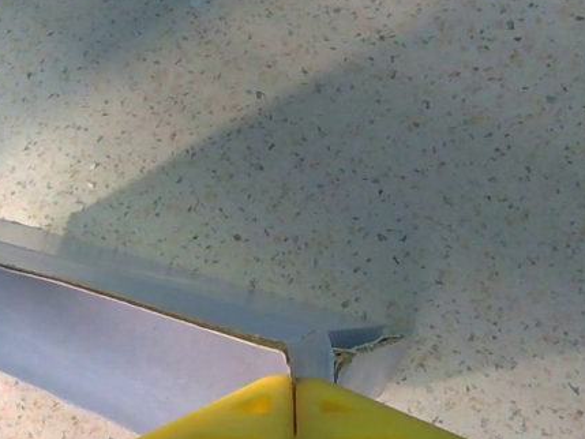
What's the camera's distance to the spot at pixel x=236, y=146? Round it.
27cm
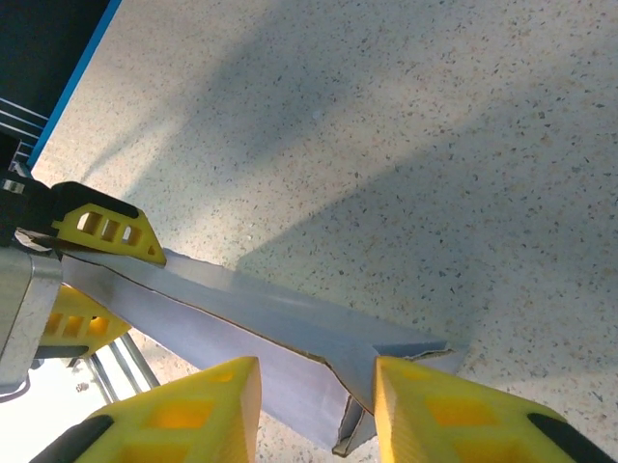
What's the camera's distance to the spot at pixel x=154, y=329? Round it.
14cm
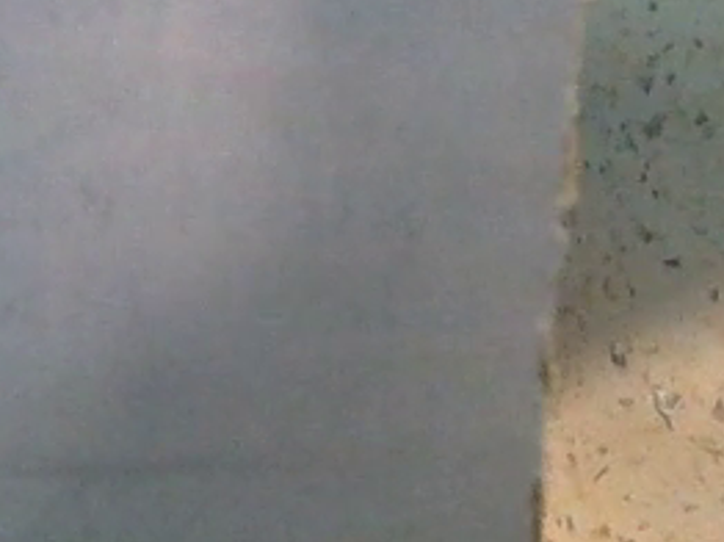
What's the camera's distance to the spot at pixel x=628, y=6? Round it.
18cm
